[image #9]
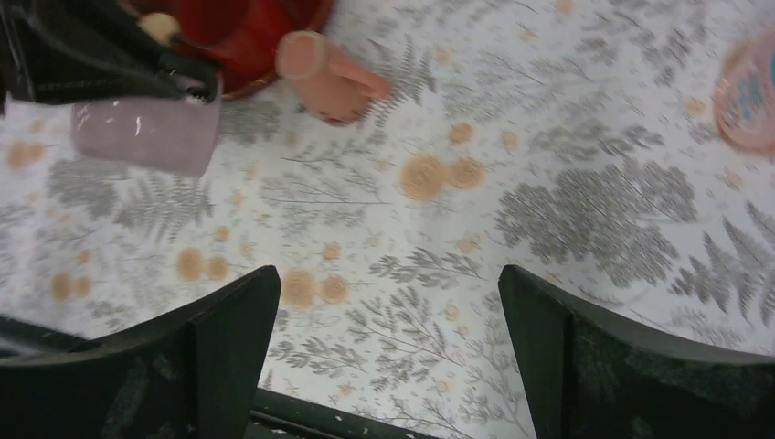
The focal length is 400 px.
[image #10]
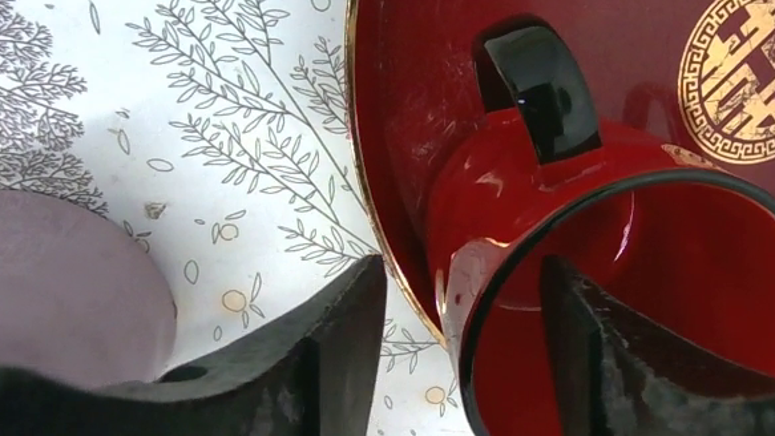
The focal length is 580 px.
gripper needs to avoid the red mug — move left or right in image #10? left
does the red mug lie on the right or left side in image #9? left
